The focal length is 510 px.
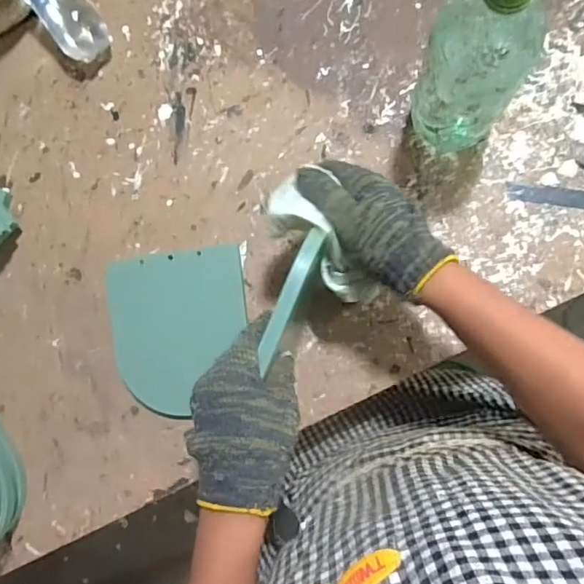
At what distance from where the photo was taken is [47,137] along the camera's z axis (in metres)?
0.573

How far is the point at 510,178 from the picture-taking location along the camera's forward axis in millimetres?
519

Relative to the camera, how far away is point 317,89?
547 mm

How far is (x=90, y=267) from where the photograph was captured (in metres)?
0.559

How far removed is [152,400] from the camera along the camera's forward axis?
53.7 centimetres

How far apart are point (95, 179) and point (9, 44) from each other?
18.2 cm

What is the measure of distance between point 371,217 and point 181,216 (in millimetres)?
242

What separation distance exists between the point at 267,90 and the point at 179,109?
97 mm

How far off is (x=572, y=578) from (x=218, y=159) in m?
0.479

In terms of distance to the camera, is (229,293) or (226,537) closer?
(226,537)

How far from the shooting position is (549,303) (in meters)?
0.505

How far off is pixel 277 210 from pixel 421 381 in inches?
11.29

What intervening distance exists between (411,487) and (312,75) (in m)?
0.424

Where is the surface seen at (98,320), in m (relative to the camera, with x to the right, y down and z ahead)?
(-0.217, 0.034, 0.560)

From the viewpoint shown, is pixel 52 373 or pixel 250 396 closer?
pixel 250 396

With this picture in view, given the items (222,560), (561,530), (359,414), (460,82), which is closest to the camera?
(561,530)

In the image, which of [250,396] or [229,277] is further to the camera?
[229,277]

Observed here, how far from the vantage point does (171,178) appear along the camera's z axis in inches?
21.91

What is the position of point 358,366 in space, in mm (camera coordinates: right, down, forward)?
(68, 78, 518)

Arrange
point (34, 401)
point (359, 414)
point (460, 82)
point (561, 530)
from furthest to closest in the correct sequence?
point (359, 414), point (34, 401), point (460, 82), point (561, 530)

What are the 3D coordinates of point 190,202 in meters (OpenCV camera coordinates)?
(-0.110, -0.095, 0.554)

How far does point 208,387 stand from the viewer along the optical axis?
14.16 inches

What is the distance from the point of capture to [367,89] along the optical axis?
54.3 cm
